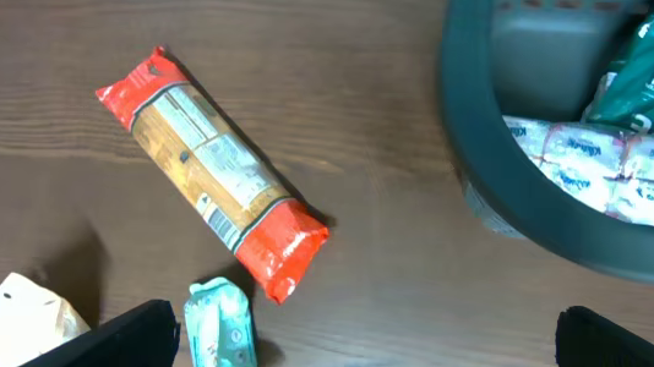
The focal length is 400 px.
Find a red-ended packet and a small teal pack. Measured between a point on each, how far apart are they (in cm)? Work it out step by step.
Red-ended packet: at (211, 173), depth ≈ 39.1 cm
Small teal pack: at (223, 349), depth ≈ 34.7 cm
Gap in the image plane ≈ 15.8 cm
Depth gap = 39.1 − 34.7 = 4.4 cm
Straight-line distance = √(gap in the image plane² + depth gap²) = √(15.8² + 4.4²) = 16.4 cm
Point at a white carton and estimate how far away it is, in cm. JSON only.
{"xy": [16, 318], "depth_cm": 36.8}
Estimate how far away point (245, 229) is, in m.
0.376
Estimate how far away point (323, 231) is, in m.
0.380
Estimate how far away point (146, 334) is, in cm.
8.5
